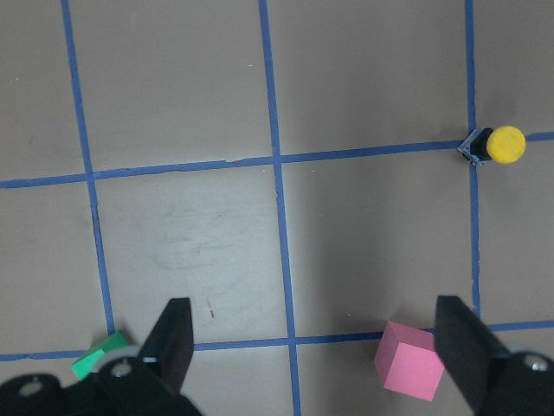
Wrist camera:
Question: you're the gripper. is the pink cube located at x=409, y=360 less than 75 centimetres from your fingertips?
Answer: yes

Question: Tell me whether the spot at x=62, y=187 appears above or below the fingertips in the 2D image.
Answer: above

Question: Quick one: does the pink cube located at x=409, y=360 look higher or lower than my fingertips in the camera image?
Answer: lower

